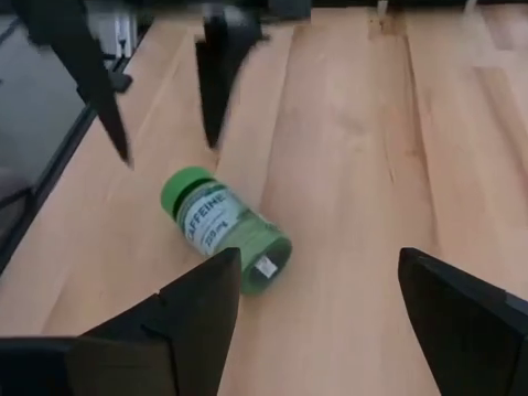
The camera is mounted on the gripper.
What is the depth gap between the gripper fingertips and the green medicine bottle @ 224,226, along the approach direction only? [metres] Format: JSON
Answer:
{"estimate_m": 0.115}
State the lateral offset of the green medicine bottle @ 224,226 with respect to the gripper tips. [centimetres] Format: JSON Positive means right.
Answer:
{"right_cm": -5.4}
